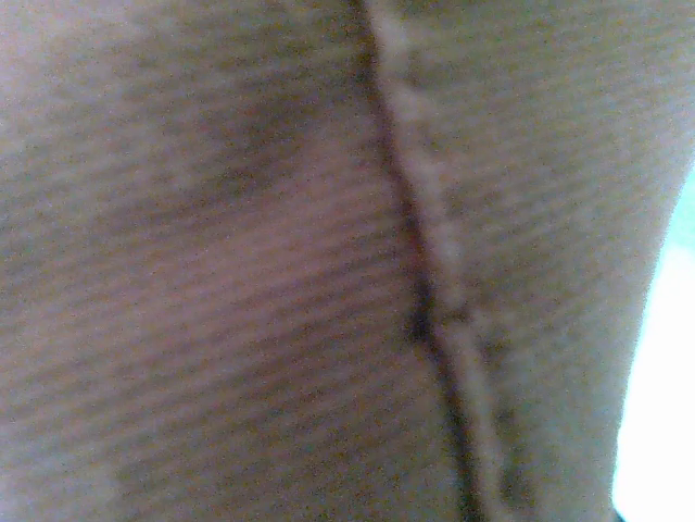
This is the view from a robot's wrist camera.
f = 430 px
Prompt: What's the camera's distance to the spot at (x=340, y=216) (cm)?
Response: roughly 5.5 centimeters

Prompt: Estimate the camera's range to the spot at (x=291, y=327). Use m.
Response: roughly 0.052 meters

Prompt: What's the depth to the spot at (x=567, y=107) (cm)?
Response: roughly 6.4 centimeters

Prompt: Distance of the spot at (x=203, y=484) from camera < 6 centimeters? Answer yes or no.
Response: yes

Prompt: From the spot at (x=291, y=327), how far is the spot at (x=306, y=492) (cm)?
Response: roughly 2.0 centimeters

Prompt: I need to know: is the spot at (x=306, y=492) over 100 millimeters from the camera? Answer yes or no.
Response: no

